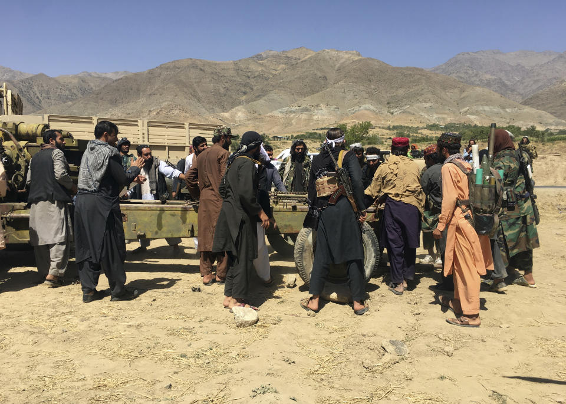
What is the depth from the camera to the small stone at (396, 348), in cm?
318.0
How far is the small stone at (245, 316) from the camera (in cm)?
369.3
